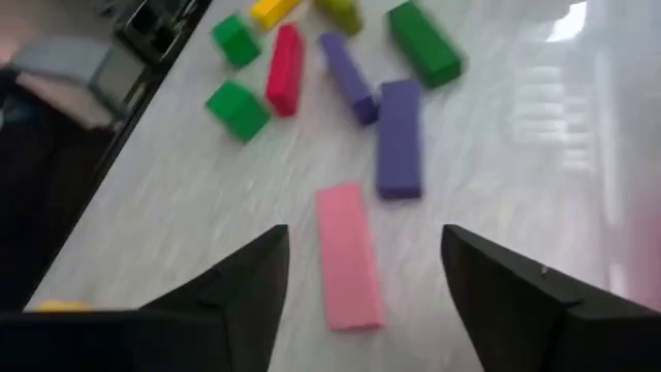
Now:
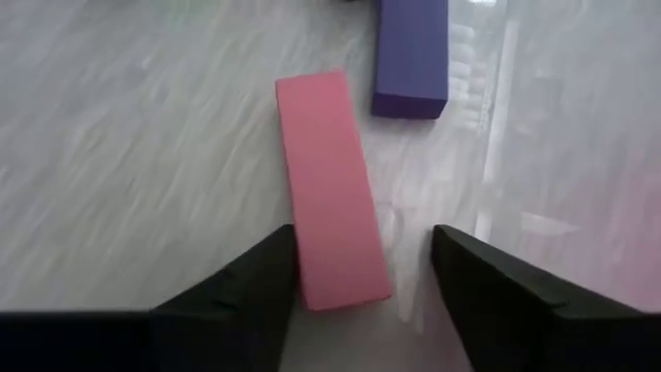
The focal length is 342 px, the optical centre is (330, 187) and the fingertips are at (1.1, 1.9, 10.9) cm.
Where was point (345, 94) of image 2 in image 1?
[357, 195]
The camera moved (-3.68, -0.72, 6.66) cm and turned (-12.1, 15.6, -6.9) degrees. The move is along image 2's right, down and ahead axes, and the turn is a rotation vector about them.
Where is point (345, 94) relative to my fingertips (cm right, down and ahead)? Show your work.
Same point in image 1: (357, 195)
Lens distortion: small
Without the rotation = (357, 195) rotated by (12.1, -15.6, 6.9) degrees = (266, 119)
Parallax in x = 266 − 345 = -79 px
Pixels from centre = 266 − 330 = -64 px
Depth = (focal length × move right − pixels from centre × move ahead) ÷ parallax = (342 × (-3.68) − (-64) × 6.66) ÷ (-79) = (-1258.56 − (-426.24)) ÷ (-79) = -832.32 ÷ (-79) = 10.5 cm
Right of the camera = (x − centre x) × depth ÷ focal length = (345 − 330) × 10.5 ÷ 342 = 0.5 cm
Down from the camera = (y − centre y) × depth ÷ focal length = (94 − 187) × 10.5 ÷ 342 = -2.9 cm
Offset = (right, down, depth) − fingertips = (0.5, -2.9, 10.5) − (1.1, 1.9, 10.9) = (-0.6, -4.8, -0.4) cm
Between the fingers? no
